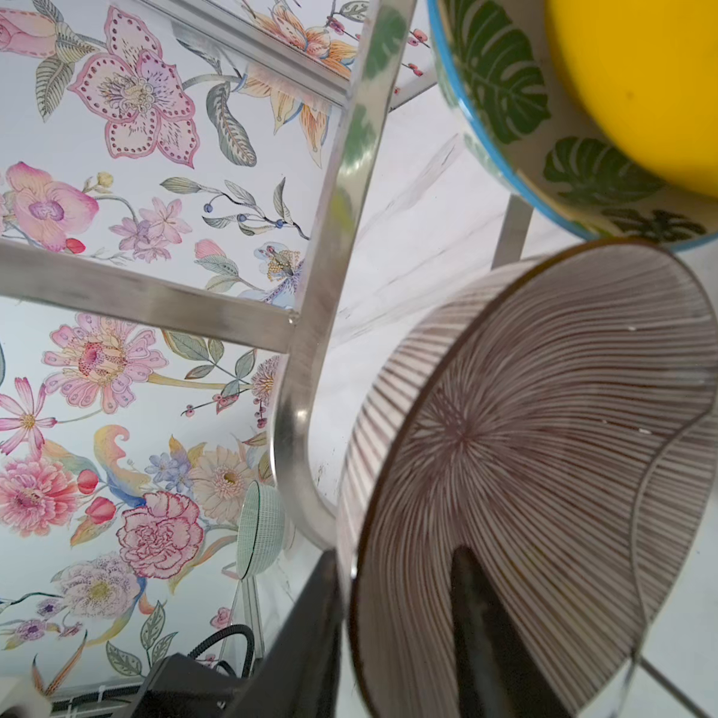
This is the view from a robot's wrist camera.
Operator: Nudging the dish rack at 154,305 so it sits nearer the image's vertical centre line means moving it which way, left or right?
Robot: right
Operator: Would nudging the camera leftward bring the leaf bowl at 533,138 closer to the middle of the view?
Robot: no
